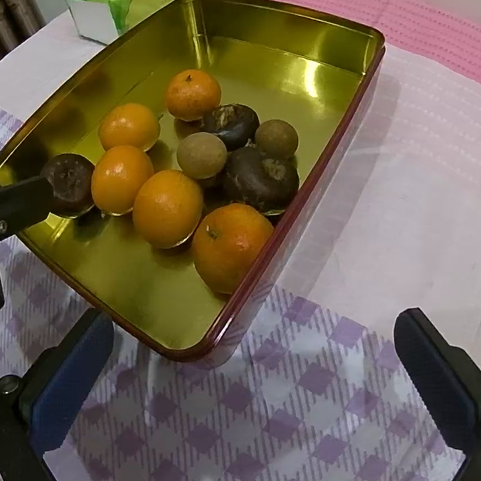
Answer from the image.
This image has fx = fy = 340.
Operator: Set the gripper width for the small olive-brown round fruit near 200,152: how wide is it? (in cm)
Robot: 2.5 centimetres
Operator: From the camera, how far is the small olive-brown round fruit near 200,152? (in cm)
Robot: 16.3 centimetres
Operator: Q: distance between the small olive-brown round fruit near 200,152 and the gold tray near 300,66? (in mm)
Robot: 138 millimetres
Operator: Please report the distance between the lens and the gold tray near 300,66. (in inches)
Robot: 9.8 inches
